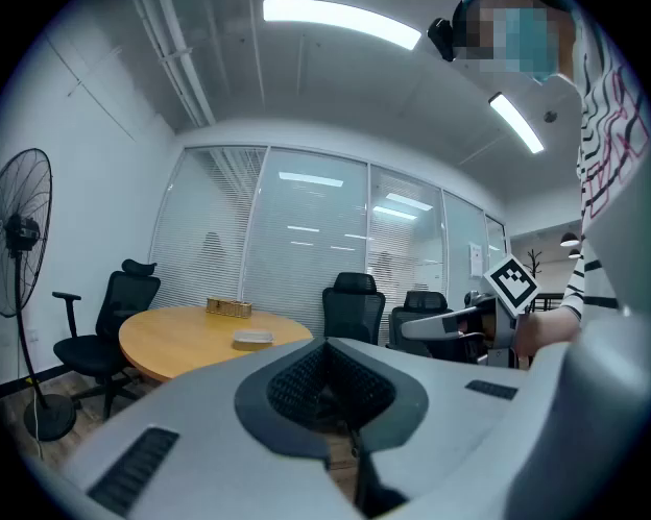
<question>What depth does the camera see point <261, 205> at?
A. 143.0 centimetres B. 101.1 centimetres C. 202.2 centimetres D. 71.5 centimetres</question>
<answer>A</answer>
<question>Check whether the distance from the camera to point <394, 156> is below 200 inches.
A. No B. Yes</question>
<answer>B</answer>
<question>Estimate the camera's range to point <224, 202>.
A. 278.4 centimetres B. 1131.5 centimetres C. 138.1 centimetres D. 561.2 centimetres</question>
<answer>C</answer>
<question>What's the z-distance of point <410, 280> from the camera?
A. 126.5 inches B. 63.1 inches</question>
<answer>B</answer>
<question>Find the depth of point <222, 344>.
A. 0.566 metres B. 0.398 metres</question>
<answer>A</answer>
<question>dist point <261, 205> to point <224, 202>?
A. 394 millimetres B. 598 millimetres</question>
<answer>A</answer>
